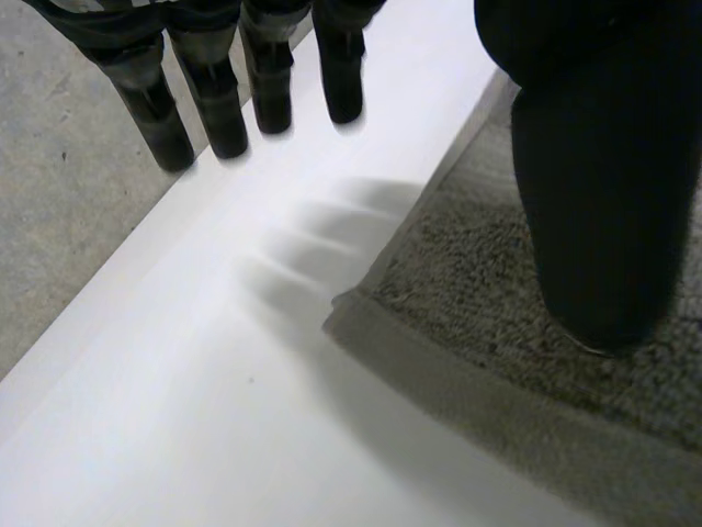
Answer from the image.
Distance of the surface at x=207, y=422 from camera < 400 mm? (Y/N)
Y
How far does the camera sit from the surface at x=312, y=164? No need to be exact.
about 32 cm
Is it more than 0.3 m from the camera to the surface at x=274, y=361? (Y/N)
N
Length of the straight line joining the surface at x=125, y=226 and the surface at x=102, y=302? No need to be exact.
about 12 cm
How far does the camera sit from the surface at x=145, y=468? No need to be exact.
about 21 cm
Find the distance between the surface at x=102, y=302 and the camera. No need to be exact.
about 42 cm
